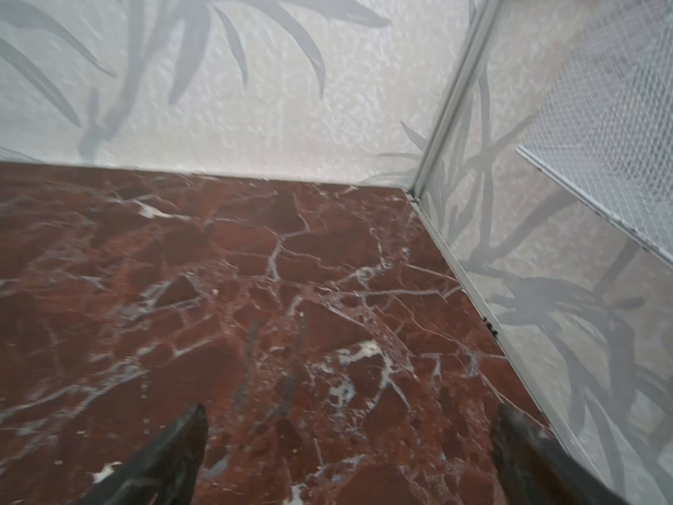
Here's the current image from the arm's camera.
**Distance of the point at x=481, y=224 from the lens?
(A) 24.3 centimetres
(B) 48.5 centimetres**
(B) 48.5 centimetres

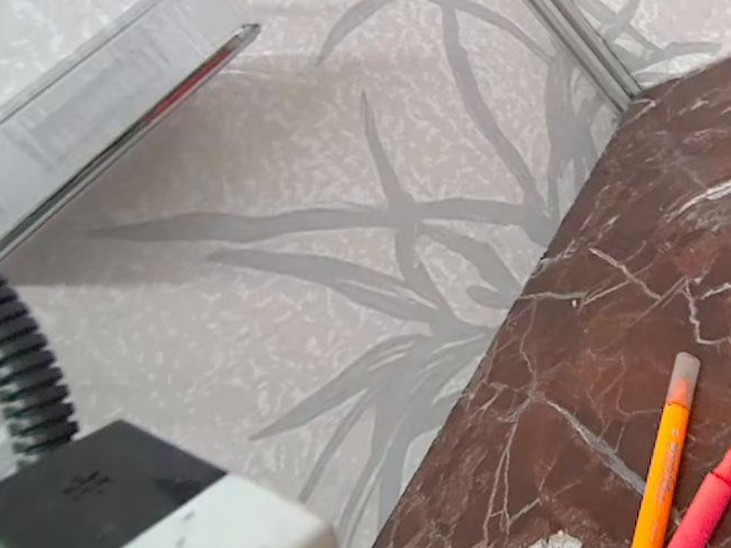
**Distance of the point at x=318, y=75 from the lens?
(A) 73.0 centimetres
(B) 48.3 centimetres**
(A) 73.0 centimetres

